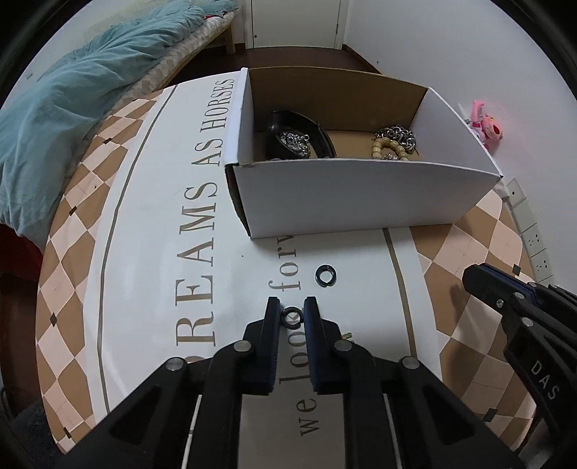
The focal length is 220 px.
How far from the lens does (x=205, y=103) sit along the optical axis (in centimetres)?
22.1

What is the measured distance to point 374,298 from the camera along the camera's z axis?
0.131m

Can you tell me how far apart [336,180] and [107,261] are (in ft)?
0.583

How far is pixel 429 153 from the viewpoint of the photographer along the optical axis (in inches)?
6.74

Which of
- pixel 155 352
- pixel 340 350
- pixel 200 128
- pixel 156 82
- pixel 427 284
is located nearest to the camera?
pixel 340 350

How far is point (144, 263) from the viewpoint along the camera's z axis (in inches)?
5.32

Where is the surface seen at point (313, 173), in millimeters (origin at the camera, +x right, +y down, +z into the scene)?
(10, -31, 91)

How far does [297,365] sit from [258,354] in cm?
4.7

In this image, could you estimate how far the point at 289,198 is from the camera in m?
0.107

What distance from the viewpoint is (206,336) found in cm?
11.8

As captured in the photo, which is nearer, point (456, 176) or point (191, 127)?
point (456, 176)

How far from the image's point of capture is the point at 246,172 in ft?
0.283

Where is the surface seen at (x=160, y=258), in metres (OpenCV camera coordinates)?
(-0.091, 0.009, 0.137)

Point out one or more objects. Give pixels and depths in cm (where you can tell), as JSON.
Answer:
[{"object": "dark ring", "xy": [291, 318]}, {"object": "white box", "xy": [360, 198], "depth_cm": 11.3}, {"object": "tablecloth", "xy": [151, 231], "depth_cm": 14.6}]

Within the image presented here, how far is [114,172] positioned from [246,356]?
23.4 centimetres

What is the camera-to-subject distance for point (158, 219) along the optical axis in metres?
0.150

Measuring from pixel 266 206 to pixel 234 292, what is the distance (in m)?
0.057

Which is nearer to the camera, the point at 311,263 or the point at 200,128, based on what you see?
the point at 311,263
